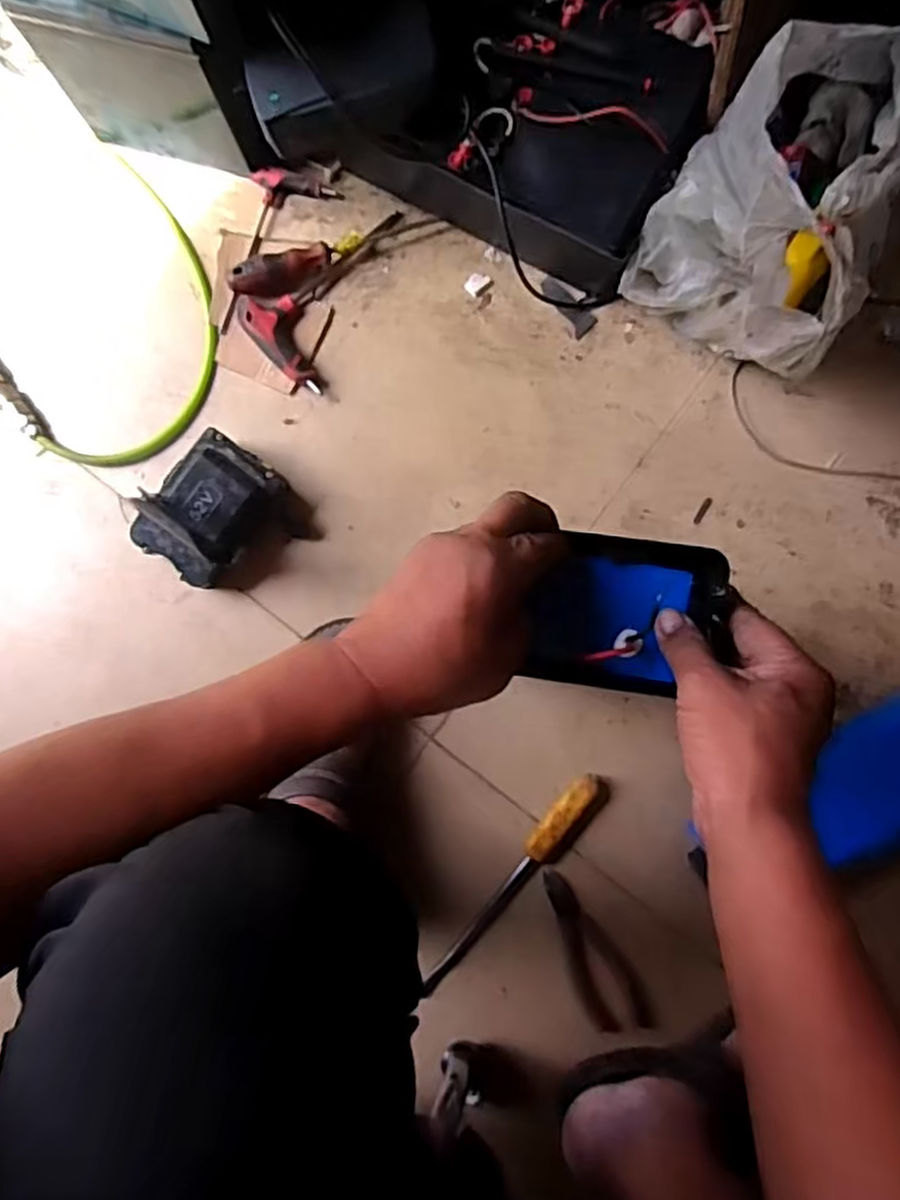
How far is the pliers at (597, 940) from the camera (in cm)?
69.4
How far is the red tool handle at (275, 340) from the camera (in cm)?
75.3
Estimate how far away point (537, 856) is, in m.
0.690
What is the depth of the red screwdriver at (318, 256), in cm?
75.4
